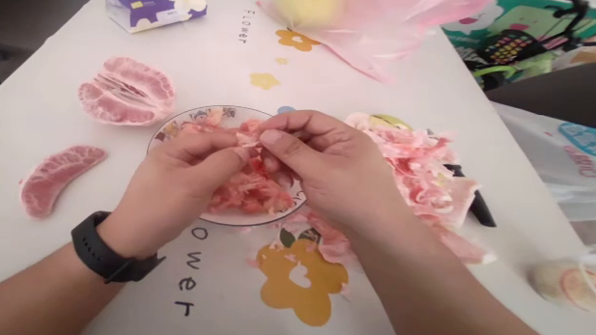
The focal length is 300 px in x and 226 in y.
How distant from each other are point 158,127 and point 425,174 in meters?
0.323

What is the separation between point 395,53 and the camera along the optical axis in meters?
0.535

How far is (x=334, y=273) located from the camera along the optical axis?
0.367 metres

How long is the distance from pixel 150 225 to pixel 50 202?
17.3 centimetres

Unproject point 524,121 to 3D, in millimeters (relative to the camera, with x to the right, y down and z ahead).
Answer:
(509, -154, 859)

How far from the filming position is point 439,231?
0.425 meters

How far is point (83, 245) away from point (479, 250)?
0.379 meters

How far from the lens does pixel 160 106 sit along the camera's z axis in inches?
13.06

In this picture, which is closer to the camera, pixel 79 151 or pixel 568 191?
pixel 79 151

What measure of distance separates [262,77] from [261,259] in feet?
1.160

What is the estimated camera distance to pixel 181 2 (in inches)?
18.17

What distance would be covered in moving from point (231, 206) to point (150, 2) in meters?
0.476

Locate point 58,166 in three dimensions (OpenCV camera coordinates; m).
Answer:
(-0.258, 0.004, 0.279)

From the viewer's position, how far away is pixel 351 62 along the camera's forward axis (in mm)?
565

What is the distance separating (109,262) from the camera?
193 millimetres

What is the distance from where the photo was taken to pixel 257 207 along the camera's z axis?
1.123 ft

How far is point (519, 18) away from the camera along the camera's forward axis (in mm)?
1437

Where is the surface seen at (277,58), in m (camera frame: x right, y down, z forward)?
(-0.032, -0.264, 0.532)

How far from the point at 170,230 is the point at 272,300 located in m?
0.175
